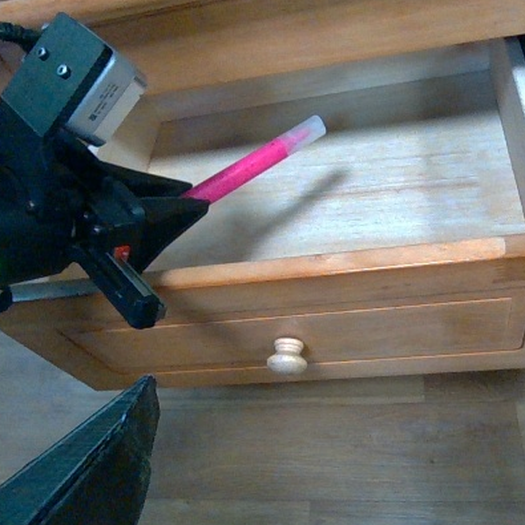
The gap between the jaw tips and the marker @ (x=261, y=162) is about 0.287 m.
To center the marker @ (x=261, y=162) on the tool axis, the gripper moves 0.050 m to the left and 0.049 m down.
